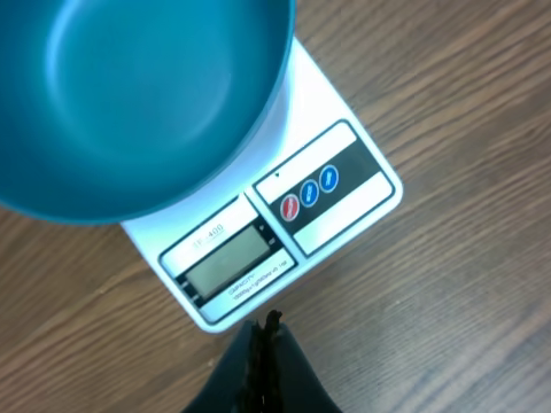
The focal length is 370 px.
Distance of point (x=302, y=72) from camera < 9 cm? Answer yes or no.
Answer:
no
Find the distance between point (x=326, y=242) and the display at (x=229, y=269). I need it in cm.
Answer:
6.2
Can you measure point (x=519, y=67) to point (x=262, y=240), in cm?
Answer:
19.4
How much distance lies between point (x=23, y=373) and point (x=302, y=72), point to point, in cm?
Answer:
27.8
